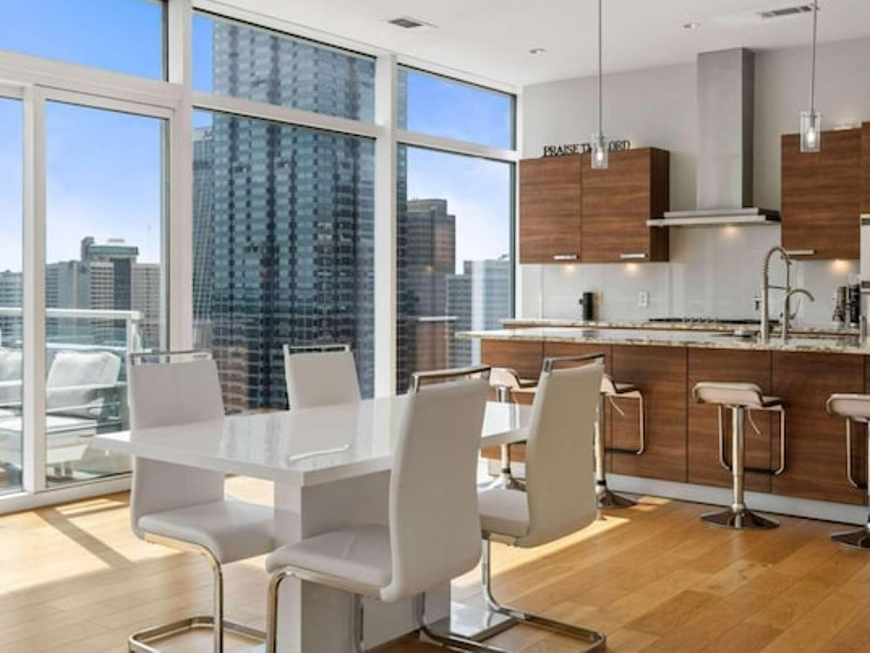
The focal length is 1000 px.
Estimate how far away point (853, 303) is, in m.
6.86
